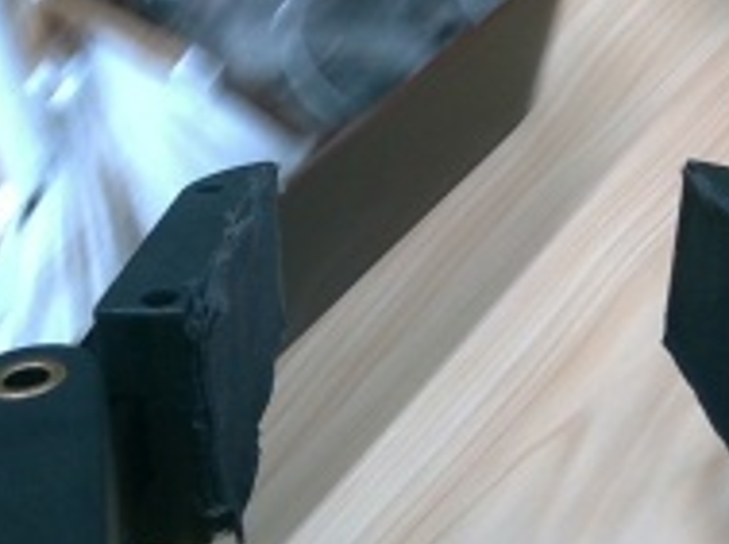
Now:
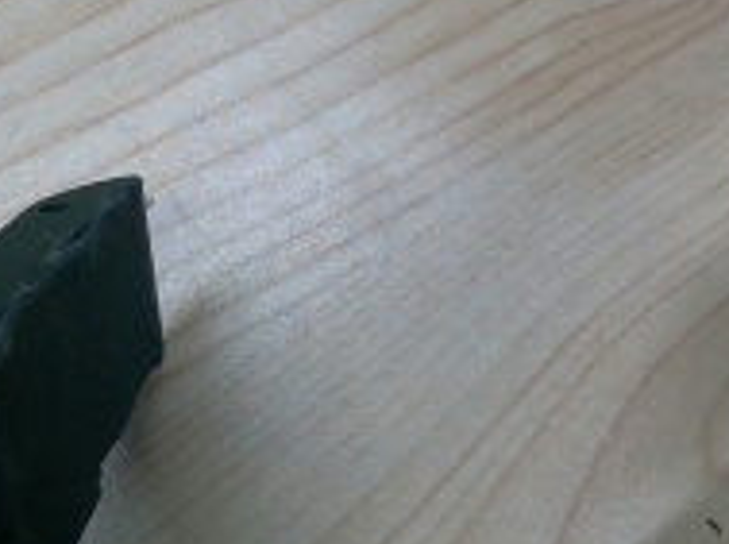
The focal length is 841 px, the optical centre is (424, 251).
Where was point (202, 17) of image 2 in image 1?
out of view
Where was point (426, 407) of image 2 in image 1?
out of view
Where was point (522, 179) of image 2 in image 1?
out of view
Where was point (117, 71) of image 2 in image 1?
out of view
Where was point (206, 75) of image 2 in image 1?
out of view
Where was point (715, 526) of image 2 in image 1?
out of view
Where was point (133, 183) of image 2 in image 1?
on the gripper
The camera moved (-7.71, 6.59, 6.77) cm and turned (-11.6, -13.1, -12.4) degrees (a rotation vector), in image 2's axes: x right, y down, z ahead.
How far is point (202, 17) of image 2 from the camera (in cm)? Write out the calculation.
In image 1: out of view, so can't triangulate
Estimated depth ≈ 12.2 cm
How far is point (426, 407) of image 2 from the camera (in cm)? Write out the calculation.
In image 1: out of view, so can't triangulate
Estimated depth ≈ 9.9 cm
